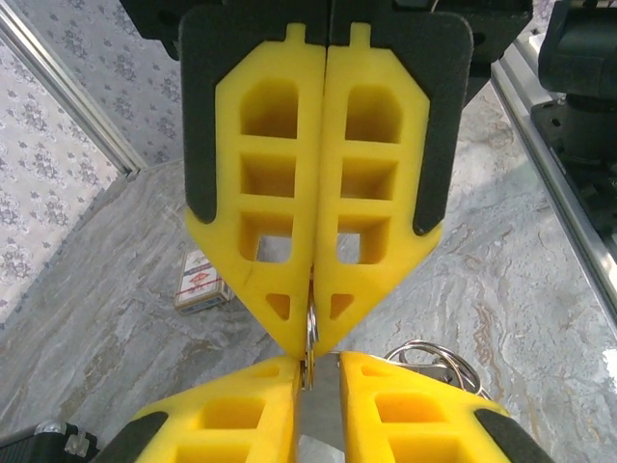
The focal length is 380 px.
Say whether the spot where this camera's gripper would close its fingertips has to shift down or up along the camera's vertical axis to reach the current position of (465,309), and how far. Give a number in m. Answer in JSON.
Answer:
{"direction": "down", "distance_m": 0.028}

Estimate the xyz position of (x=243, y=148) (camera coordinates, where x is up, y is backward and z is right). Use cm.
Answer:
(1.5, -7.0, -1.3)

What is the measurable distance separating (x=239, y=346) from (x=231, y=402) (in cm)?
30.9

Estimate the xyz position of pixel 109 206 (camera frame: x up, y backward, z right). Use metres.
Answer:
(0.046, -0.685, -0.372)

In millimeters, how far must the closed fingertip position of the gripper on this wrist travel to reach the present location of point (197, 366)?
314

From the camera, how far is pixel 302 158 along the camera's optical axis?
0.07 m

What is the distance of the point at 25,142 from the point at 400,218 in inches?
30.56

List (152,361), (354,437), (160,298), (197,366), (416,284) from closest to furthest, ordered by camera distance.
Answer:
(354,437) < (416,284) < (197,366) < (152,361) < (160,298)

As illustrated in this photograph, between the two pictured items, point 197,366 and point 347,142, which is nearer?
point 347,142

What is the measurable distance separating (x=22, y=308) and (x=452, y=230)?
0.61 meters

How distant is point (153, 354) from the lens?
399 millimetres

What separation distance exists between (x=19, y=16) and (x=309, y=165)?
2.716ft

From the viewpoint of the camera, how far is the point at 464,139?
456 millimetres

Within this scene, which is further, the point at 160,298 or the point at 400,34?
the point at 160,298

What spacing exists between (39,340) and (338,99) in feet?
1.90

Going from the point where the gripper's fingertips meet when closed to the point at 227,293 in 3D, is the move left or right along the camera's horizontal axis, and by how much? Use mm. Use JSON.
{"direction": "left", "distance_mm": 95}

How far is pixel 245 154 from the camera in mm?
70

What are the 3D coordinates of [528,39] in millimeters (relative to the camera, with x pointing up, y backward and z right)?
(281, -545, 314)

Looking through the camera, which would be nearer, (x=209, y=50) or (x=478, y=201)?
(x=209, y=50)

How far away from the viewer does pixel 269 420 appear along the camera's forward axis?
6.2cm

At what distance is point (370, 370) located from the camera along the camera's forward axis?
0.08m

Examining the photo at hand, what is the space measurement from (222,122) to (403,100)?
0.109 ft

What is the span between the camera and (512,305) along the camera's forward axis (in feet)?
0.97

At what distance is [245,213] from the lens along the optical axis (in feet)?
0.24

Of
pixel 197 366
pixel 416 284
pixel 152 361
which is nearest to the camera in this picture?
pixel 416 284

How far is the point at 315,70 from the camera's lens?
6.7 centimetres

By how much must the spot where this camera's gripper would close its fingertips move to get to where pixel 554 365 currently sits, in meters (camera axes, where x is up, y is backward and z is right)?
(-0.057, -0.165, 0.165)
